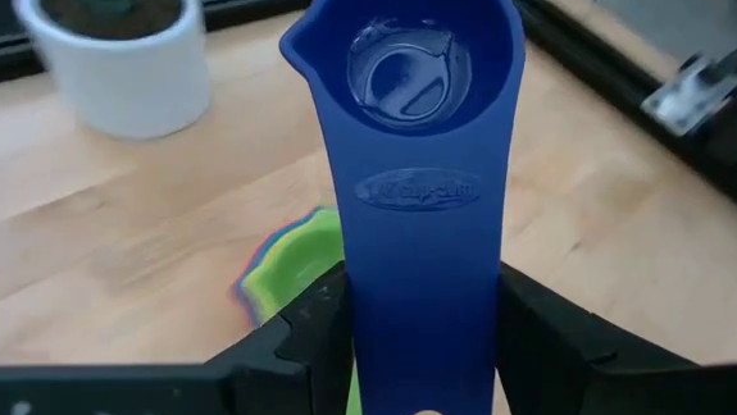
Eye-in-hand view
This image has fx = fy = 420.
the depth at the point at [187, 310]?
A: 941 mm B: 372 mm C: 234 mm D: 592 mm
C

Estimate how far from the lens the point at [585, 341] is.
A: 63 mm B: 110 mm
A

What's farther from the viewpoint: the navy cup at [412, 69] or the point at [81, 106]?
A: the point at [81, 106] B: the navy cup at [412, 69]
A

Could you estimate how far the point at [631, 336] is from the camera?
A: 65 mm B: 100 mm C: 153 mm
A

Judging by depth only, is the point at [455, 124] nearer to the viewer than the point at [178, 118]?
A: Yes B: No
A

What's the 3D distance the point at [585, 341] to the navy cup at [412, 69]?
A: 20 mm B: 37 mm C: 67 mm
C

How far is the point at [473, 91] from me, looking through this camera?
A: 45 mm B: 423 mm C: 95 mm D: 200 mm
C

